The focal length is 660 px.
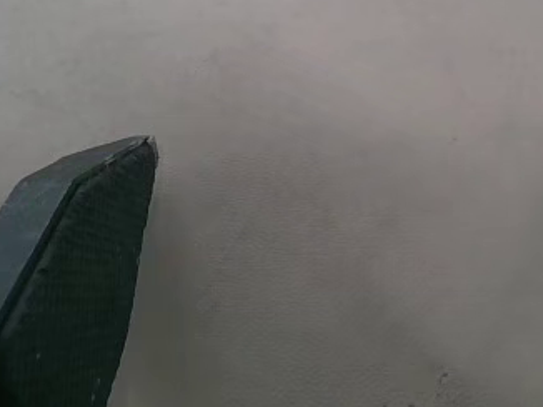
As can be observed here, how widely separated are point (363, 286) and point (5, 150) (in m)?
0.06

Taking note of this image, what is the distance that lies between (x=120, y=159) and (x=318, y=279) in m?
0.03

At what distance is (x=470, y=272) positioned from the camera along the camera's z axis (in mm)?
98

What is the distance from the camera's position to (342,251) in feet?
0.33

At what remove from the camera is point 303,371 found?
96 mm

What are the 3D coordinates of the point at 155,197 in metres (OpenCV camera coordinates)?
(-0.018, -0.001, 0.107)

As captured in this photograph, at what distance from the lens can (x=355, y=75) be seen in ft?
0.37

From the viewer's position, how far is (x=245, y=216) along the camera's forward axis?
0.10 meters

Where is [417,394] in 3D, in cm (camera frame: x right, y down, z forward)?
(2.0, 2.7, 9.4)

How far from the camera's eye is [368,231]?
4.02 inches

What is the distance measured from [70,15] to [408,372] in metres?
0.09

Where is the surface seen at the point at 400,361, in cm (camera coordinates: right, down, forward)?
(1.8, 2.2, 9.5)

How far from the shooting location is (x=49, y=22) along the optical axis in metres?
0.12

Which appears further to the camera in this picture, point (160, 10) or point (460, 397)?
point (160, 10)

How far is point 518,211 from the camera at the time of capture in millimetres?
101

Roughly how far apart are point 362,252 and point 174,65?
47 millimetres

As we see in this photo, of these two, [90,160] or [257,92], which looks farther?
[257,92]

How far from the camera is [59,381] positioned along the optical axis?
0.07 metres

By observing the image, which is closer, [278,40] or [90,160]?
[90,160]

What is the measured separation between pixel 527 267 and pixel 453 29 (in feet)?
0.15

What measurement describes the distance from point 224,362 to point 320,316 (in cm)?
1.5
